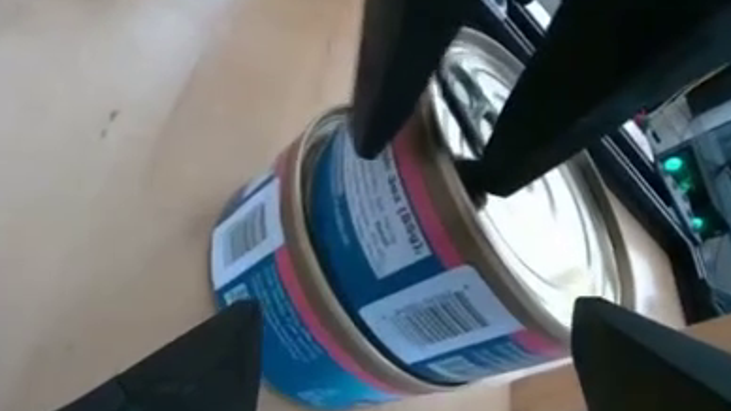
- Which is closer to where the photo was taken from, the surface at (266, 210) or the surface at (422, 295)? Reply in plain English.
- The surface at (422, 295) is closest.
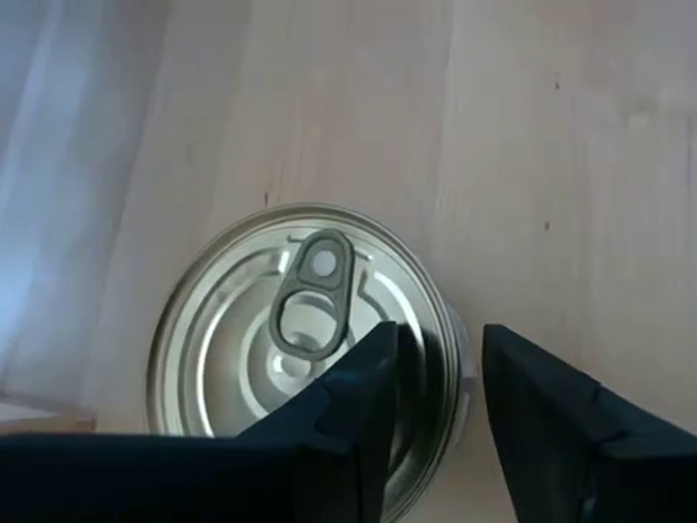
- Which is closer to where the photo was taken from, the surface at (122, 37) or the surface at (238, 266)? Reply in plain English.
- The surface at (238, 266) is closest.
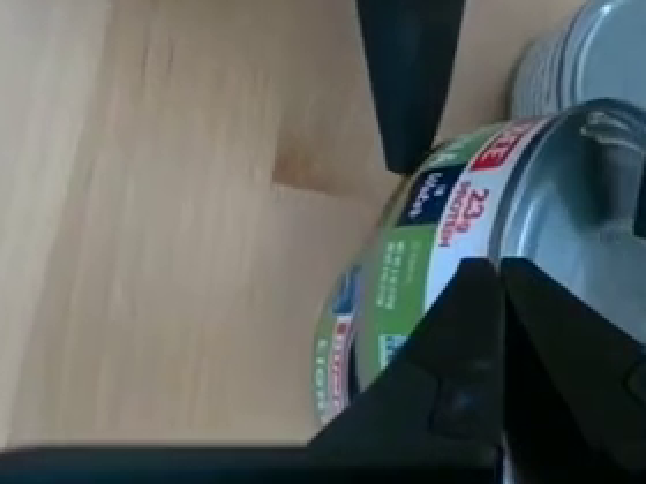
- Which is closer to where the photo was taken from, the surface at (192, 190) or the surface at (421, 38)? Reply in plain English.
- The surface at (421, 38) is closest.
